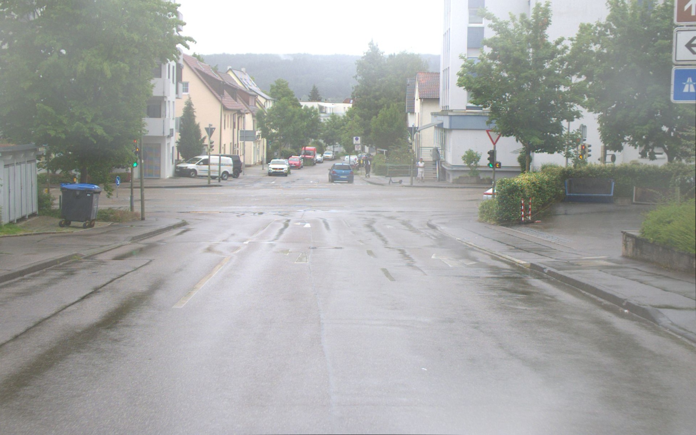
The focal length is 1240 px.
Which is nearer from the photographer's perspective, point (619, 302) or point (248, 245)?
point (619, 302)

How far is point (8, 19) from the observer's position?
4266 centimetres

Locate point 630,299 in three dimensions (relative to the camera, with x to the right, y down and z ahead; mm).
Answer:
(3921, 1185, 17114)

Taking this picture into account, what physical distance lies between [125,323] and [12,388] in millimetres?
4416

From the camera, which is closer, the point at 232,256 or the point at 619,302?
the point at 619,302

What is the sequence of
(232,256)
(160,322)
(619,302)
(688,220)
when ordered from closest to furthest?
1. (160,322)
2. (619,302)
3. (688,220)
4. (232,256)

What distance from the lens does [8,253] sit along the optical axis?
24.0 m

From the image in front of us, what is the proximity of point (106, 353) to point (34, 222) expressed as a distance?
27054 millimetres

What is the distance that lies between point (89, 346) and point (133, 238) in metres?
20.3

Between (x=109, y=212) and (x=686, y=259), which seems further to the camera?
(x=109, y=212)

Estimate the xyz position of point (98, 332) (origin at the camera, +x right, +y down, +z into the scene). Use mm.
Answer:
(-2499, 1198, 12577)

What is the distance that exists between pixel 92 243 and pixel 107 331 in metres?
17.2

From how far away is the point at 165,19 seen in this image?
142 feet

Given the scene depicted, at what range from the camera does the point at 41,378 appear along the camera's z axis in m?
9.69

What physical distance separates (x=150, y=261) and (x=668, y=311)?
36.8 feet

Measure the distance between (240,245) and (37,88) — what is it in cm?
1559

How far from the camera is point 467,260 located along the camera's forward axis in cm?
2489

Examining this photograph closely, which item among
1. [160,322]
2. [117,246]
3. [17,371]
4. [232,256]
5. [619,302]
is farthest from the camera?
[117,246]

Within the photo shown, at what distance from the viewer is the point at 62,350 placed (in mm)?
11319

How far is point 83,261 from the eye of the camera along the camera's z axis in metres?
23.1

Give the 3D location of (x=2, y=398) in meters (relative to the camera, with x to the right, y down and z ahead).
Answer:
(-2.43, 1.31, 8.81)

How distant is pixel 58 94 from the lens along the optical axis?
145 feet

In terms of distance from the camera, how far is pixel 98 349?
11.3 metres
